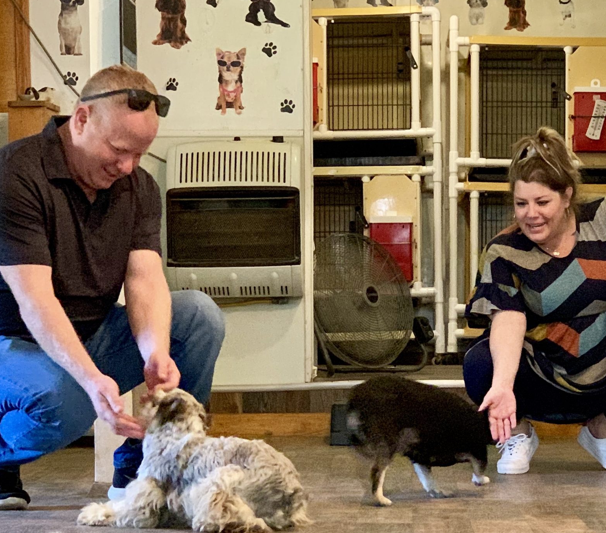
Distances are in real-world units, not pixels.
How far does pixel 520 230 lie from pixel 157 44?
1987 mm

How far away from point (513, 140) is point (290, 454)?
2.73 m

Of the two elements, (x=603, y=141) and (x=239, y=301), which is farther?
(x=603, y=141)

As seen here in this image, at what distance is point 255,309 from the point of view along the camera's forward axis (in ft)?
14.6

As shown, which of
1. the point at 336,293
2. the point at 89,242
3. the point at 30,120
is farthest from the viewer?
the point at 336,293

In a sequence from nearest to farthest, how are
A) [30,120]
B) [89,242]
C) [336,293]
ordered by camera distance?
[89,242] → [30,120] → [336,293]

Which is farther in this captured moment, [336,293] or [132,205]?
[336,293]

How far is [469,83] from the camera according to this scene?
6.31 meters

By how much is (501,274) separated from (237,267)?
1366mm

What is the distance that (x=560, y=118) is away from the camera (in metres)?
5.76

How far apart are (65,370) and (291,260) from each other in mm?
1808

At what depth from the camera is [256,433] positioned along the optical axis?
435cm

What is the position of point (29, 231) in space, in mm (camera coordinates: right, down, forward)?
(-609, -78, 2469)

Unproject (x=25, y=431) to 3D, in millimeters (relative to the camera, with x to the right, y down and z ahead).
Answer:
(-652, 390, 2586)

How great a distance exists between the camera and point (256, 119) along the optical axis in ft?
14.7

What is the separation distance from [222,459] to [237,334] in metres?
2.17

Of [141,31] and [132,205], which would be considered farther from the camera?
[141,31]

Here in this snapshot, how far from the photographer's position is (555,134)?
315 cm

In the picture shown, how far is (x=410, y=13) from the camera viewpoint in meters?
5.54

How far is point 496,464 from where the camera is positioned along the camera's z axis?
3341 millimetres

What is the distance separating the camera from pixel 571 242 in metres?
3.17

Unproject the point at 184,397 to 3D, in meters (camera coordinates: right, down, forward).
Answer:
(-0.26, 0.29, 2.40)

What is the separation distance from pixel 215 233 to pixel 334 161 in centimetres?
169
